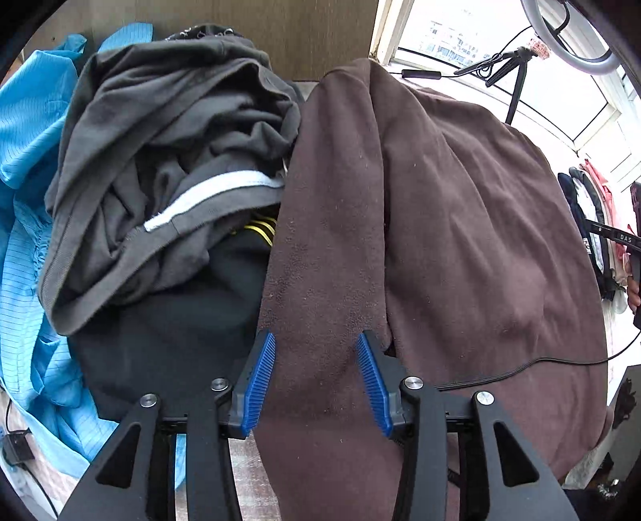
How far back from the lens is point (296, 309)?
A) 11.6 centimeters
B) 6.5 centimeters
A) 11.6 centimeters
Guess how far point (477, 123) is from the lens.
A) 41.4 centimeters
B) 58.3 centimeters
C) 29.4 centimeters
D) 20.9 centimeters
D) 20.9 centimeters
Find the depth of point (384, 405).
A) 10.9 centimeters
B) 6.6 centimeters
C) 4.0 centimeters
B) 6.6 centimeters
Which of point (332, 216) and point (488, 130) is at the greater distance from the camera?
A) point (488, 130)
B) point (332, 216)
A) point (488, 130)
What's the camera depth reading for point (416, 239)?
A) 8.0 centimeters
B) 13.7 centimeters
B) 13.7 centimeters
What's the depth of point (321, 143) in this frame?
A) 3.4 centimeters
B) 6.7 centimeters
C) 26.1 centimeters
D) 13.2 centimeters
D) 13.2 centimeters
